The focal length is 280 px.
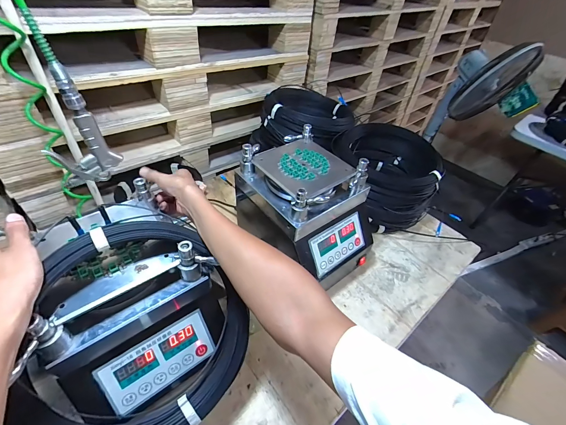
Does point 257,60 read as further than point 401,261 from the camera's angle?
Yes

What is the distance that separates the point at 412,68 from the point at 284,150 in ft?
5.570

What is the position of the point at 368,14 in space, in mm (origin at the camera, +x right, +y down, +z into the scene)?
(419, -971, 1355)

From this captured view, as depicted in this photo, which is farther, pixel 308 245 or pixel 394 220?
pixel 394 220

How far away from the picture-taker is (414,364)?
0.796 ft

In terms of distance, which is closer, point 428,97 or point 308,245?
point 308,245

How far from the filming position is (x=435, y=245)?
836mm

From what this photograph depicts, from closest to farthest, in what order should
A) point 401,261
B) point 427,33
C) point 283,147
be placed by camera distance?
point 283,147 < point 401,261 < point 427,33

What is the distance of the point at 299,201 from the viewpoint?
0.500 m

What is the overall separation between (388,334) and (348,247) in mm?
222

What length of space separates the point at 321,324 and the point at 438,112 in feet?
5.846

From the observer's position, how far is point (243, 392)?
52.2cm

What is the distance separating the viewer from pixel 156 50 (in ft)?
2.475

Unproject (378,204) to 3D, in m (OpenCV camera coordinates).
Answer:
(0.264, -0.023, 0.763)

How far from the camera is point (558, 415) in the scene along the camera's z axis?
0.699m

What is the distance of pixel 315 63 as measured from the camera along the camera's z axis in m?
1.169

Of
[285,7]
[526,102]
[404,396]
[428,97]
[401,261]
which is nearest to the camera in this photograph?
[404,396]

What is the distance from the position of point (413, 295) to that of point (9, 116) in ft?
3.478

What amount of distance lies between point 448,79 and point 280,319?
252.2 centimetres

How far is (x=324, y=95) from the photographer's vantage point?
50.70 inches

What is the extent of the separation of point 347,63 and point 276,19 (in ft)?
2.316

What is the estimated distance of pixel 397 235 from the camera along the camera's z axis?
843 millimetres

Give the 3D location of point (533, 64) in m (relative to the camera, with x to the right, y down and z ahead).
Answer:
(1.294, -0.766, 1.424)
